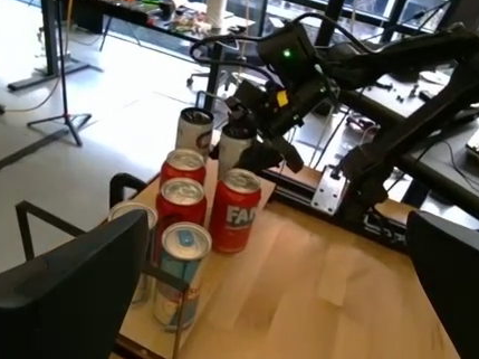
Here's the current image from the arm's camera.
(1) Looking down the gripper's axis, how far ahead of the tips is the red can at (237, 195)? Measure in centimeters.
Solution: 34.8 centimeters in the pointing direction.
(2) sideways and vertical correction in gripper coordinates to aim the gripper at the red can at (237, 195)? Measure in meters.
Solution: It's 0.018 meters to the left and 0.154 meters down.
